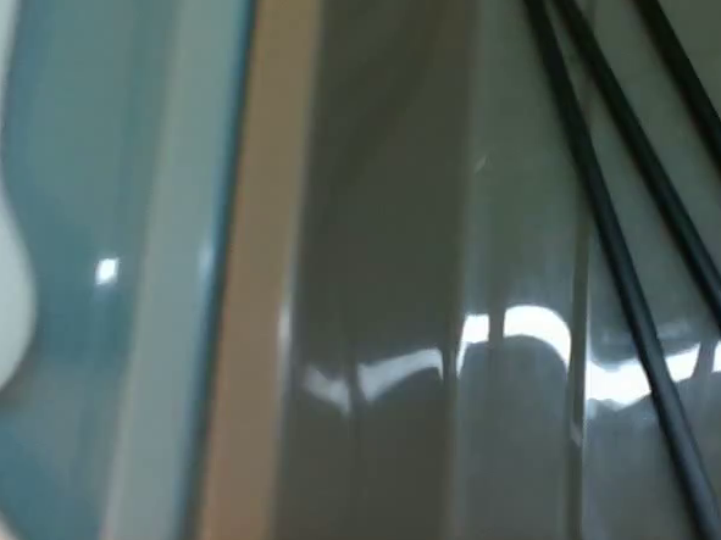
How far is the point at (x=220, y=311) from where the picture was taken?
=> It's roughly 8.6in from the lens.
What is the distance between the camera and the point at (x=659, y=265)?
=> About 11.1in.
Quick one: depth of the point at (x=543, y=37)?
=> Maybe 11.8in.
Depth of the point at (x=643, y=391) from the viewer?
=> About 10.9in.
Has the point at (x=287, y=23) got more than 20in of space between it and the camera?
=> No.
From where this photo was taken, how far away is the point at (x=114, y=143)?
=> Depth: 13.1in.
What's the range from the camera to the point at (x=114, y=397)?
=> 12.5in.
